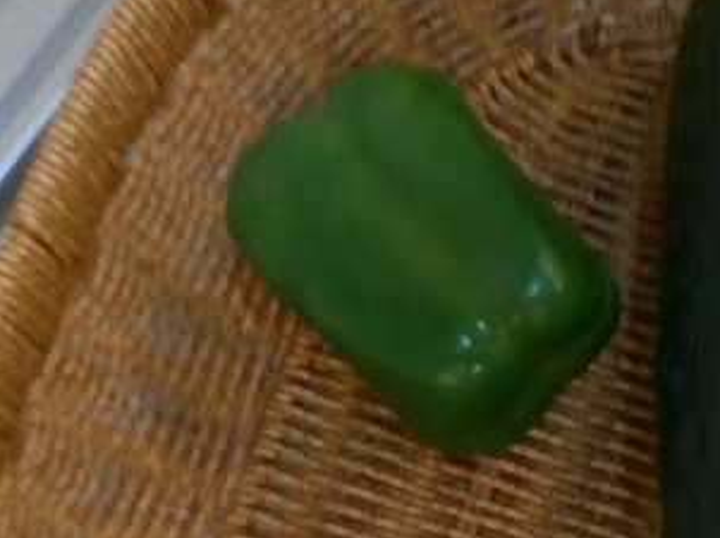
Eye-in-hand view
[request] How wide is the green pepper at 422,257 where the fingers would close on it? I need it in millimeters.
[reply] 57 mm.
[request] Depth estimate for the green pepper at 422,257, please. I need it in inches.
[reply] 12.1 in.
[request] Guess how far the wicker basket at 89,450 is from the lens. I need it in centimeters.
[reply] 34.3 cm.
